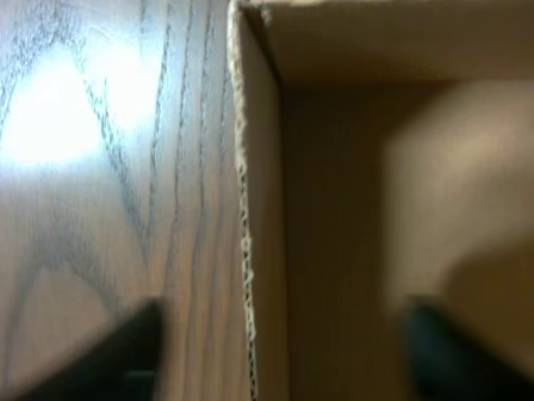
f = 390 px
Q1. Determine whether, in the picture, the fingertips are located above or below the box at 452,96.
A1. Below

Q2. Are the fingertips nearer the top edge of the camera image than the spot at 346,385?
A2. Yes

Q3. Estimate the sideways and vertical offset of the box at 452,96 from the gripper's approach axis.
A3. Right 0.068 m / up 0.039 m

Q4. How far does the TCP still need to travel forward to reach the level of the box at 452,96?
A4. 0.086 m

